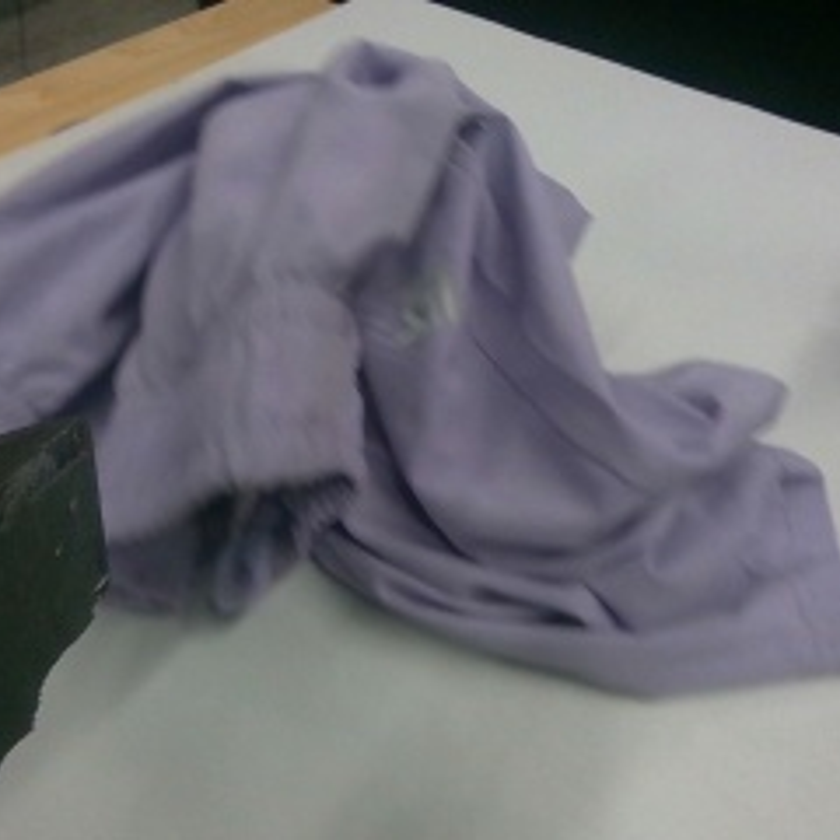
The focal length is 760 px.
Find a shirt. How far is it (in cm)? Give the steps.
Location: (400, 369)
Endpoints: (340, 581), (428, 60)
Apparent size = √((428 - 340)² + (581 - 60)²) = 528 px
True size ≈ 13.8 cm
Distance from the camera = focal length · true size / apparent size = 760 · 13.8 / 528 = 19.9 cm
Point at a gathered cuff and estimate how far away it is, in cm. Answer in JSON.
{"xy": [267, 376], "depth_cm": 14.0}
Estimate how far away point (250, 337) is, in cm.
14.3
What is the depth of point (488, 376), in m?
0.202
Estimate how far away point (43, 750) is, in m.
0.183
